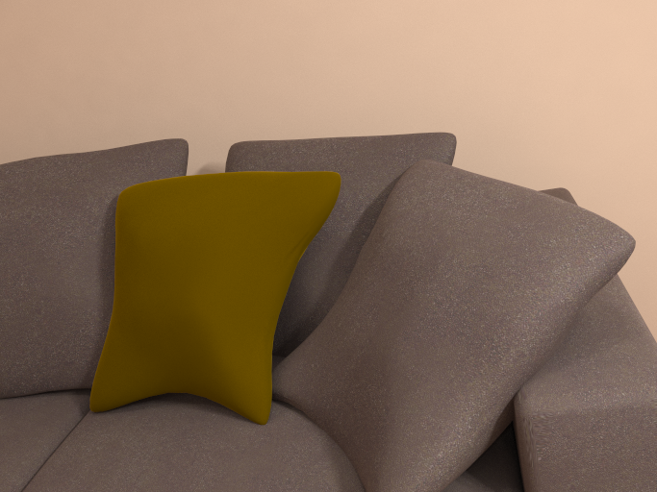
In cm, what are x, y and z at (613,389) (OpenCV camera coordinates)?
(44, 22, 128)

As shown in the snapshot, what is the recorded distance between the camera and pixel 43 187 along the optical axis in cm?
225

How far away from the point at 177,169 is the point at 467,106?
900 millimetres

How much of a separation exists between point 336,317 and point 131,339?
1.65 ft

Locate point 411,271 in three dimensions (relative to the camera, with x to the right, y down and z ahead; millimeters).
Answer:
(151, 47, 1548)

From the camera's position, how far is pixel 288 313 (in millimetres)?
2040

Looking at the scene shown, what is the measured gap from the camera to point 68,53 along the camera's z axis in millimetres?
2688

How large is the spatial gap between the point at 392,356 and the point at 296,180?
538mm

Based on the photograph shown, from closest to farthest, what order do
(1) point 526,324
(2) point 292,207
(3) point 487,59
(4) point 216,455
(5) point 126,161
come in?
(1) point 526,324
(4) point 216,455
(2) point 292,207
(5) point 126,161
(3) point 487,59

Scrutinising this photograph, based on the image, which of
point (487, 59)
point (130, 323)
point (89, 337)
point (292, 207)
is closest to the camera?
point (292, 207)

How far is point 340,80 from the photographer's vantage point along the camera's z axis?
2.61 meters

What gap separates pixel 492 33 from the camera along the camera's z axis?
2.51m

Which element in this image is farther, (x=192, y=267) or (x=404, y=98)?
(x=404, y=98)

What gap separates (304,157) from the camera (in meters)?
2.15

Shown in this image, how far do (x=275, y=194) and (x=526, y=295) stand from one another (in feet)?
2.27

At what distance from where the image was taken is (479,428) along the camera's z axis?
53.1 inches

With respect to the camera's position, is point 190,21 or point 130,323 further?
point 190,21

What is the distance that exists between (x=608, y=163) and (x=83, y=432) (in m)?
1.69

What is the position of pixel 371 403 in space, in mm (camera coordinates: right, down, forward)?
(77, 278, 1498)

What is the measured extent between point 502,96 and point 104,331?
1334mm

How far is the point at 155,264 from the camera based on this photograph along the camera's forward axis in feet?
6.21

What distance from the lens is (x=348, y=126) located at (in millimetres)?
2650

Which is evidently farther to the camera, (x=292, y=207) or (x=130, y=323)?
(x=130, y=323)
